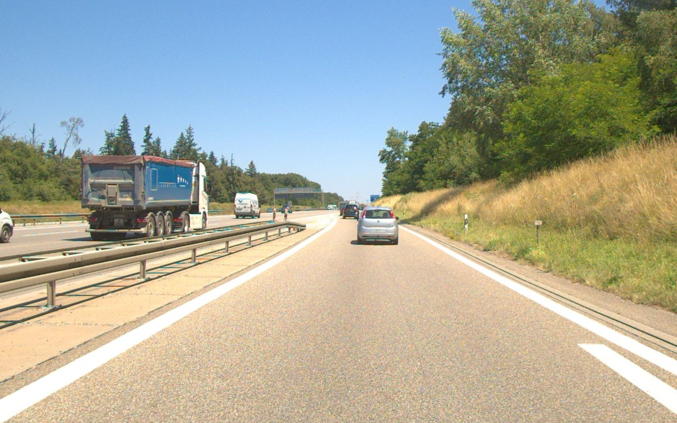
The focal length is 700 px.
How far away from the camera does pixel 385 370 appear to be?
21.3ft

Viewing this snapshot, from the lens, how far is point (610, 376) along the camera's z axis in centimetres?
627

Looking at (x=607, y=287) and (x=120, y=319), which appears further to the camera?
(x=607, y=287)

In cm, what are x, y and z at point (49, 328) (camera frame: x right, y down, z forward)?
(-349, 135, 870)

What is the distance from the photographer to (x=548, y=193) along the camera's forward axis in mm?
27578

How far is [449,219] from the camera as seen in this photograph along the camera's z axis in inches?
1810

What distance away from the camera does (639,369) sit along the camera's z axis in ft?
21.5

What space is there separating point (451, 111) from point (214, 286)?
4991cm

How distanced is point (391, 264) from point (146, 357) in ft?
38.0

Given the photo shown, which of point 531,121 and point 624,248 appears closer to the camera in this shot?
point 624,248

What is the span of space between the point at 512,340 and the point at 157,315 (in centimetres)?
480

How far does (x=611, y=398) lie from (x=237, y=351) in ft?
12.3

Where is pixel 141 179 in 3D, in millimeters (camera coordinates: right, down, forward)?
(-7761, -1186, 28091)

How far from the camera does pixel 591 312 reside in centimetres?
1018

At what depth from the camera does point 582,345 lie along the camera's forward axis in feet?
25.0

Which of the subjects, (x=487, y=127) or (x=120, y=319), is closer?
(x=120, y=319)

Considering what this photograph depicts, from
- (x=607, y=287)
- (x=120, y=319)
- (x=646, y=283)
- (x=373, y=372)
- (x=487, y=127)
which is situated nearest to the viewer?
(x=373, y=372)

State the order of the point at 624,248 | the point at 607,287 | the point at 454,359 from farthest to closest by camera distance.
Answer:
the point at 624,248 → the point at 607,287 → the point at 454,359

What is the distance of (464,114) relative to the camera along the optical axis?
61.6 metres

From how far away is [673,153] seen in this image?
64.2 feet

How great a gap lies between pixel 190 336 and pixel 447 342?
293 cm

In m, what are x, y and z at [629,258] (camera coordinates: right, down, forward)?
(5.76, 0.90, 13.74)

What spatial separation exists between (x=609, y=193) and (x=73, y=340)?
1643 cm
